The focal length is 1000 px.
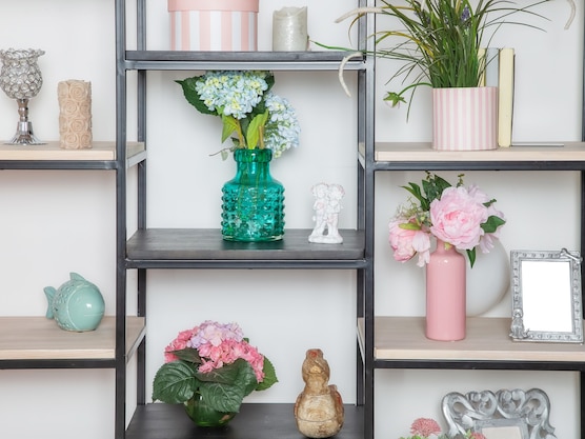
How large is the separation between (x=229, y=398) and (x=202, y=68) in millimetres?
796

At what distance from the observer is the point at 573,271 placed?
248 cm

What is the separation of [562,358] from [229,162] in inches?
39.7

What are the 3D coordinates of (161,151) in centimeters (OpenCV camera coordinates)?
(-36, -19, 273)

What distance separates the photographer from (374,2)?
7.71 ft

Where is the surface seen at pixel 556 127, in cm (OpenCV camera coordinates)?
(71, -25, 273)

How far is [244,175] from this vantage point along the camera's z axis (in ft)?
8.36

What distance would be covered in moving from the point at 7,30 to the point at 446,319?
54.5 inches

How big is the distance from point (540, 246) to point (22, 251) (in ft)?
4.66

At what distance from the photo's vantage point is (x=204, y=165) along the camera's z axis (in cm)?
274

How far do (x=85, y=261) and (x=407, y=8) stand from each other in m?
1.11

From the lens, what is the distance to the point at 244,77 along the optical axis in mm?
2467

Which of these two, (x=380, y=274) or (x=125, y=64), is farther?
(x=380, y=274)

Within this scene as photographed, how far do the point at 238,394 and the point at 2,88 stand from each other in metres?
0.97

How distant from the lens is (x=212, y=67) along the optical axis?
234cm

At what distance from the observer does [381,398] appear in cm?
280

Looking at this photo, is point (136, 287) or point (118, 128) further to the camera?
point (136, 287)

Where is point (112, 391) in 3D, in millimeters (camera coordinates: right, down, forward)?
(-501, 476, 2782)

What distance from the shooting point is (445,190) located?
2413 mm

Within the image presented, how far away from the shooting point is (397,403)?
2.81m
